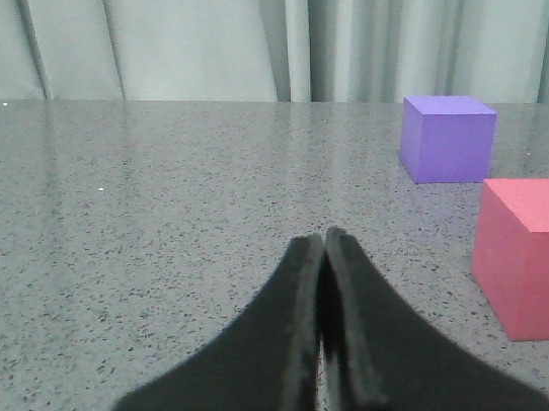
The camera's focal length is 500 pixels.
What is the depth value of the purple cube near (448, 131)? 394 mm
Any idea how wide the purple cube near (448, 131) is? 79 mm
